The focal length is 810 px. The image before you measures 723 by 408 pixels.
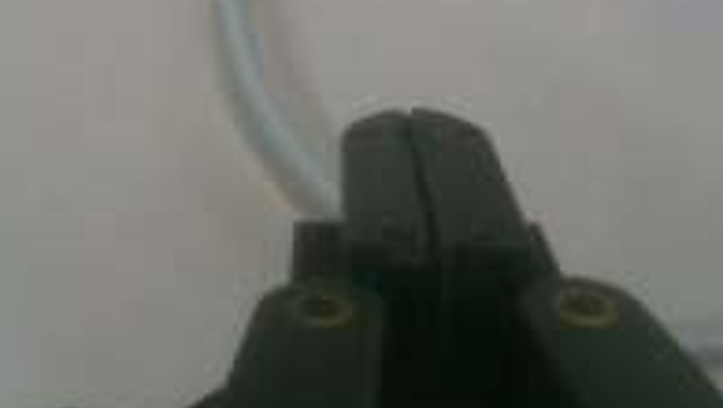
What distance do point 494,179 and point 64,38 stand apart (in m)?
0.133

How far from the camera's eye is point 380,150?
10.8 cm

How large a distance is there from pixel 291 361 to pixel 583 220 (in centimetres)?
11.6

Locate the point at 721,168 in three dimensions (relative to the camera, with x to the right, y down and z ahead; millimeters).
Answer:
(75, -8, 170)

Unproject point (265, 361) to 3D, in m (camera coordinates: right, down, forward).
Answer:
(-0.008, 0.013, 0.067)

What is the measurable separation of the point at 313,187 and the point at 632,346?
105mm

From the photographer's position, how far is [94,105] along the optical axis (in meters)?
0.184

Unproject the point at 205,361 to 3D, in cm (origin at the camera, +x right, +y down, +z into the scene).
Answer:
(-3.3, 3.3, 17.2)

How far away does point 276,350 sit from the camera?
0.225 ft

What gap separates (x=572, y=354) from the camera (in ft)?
0.223

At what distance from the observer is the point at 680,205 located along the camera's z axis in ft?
0.555

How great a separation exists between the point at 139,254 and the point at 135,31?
0.053 meters

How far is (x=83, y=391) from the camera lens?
17.3cm

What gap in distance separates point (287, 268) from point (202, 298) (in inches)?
0.76

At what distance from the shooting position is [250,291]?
0.174m

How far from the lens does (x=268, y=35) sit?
0.603 ft

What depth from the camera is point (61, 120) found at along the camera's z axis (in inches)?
7.26

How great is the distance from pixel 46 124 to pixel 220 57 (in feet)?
0.143

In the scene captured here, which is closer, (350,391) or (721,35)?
(350,391)

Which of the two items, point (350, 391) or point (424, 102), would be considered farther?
point (424, 102)

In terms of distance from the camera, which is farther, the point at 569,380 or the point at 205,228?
the point at 205,228
